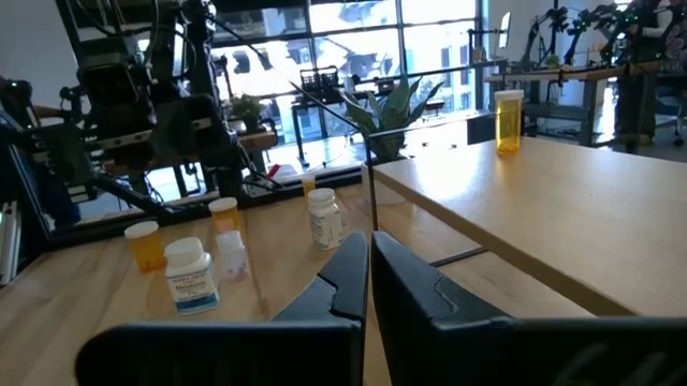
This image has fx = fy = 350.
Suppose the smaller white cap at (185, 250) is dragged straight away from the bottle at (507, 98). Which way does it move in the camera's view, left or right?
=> Left
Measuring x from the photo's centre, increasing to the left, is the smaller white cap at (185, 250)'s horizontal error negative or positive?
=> Positive
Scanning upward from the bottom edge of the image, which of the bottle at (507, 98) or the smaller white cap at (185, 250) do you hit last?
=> The bottle
